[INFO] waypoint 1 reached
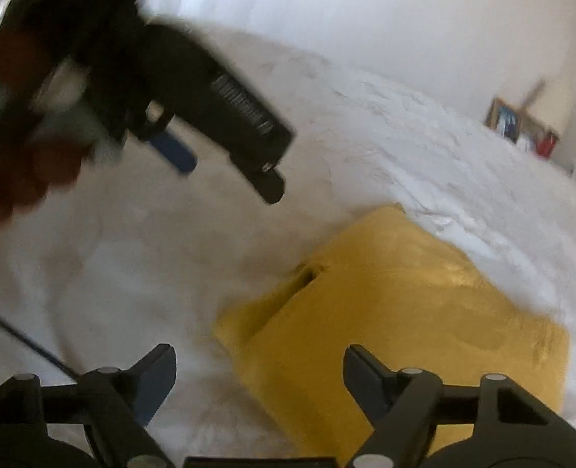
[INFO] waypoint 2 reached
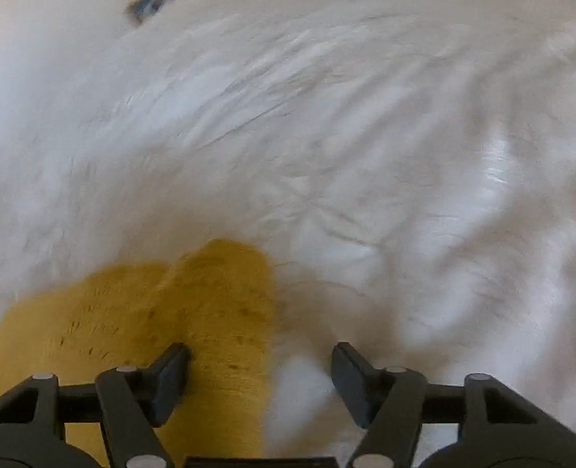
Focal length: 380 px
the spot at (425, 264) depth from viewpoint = 154 mm
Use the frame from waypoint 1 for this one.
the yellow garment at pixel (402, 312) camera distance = 199 mm
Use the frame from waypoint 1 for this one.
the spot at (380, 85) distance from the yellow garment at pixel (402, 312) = 596 mm
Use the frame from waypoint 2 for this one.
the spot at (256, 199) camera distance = 226 mm
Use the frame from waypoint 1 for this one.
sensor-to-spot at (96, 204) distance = 212 mm
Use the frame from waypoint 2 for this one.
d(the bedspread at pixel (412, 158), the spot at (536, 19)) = 242 mm
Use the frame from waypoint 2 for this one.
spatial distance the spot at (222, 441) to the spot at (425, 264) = 106 mm
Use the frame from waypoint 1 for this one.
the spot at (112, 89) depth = 143 mm
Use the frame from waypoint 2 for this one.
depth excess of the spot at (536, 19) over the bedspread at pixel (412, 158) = 63 mm
